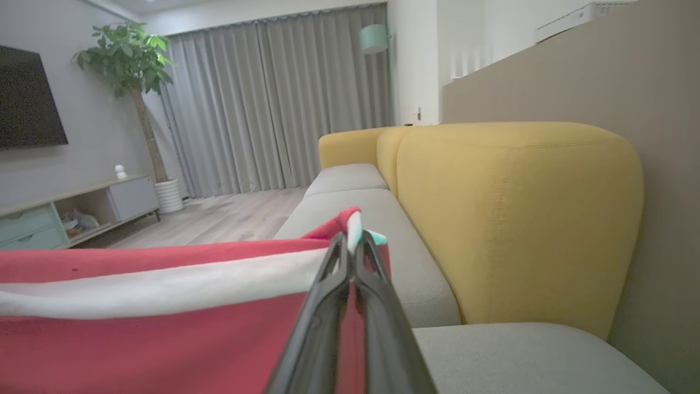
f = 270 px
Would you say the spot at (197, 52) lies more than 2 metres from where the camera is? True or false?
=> True
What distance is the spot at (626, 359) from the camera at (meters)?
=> 0.39
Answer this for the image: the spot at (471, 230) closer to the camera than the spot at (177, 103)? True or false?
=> True
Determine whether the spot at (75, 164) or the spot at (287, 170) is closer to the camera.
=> spot at (75, 164)
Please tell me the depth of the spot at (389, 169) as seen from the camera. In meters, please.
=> 1.75
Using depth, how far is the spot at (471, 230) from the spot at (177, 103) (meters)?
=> 4.06
